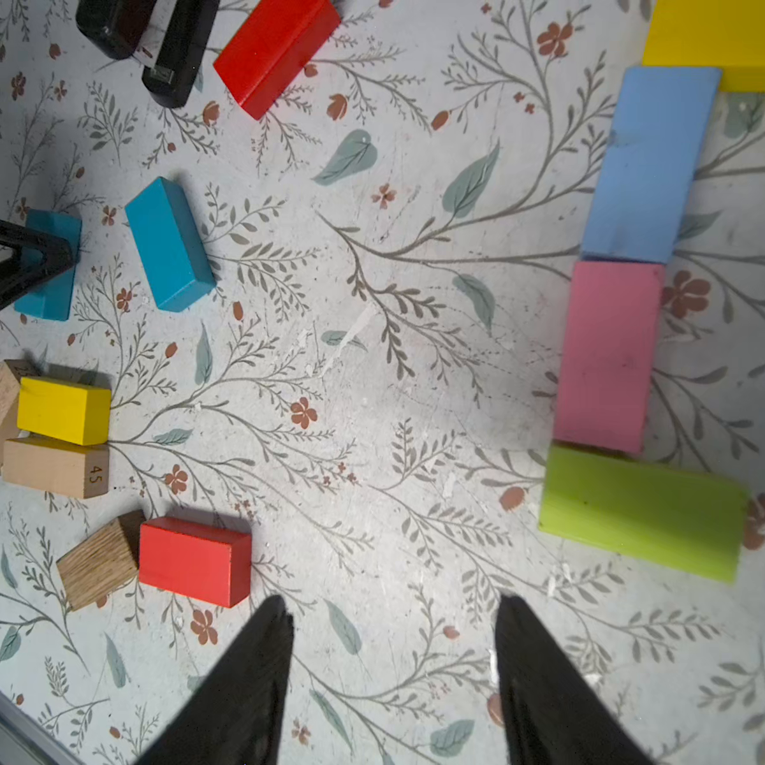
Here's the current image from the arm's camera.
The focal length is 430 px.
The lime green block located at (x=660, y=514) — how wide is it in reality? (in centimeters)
Around 3 cm.
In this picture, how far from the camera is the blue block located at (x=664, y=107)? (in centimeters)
Around 14 cm.
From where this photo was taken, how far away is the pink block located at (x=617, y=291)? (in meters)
Around 0.15 m.
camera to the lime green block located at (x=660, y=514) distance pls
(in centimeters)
Around 14 cm.
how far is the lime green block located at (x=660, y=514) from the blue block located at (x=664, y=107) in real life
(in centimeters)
Around 13 cm.
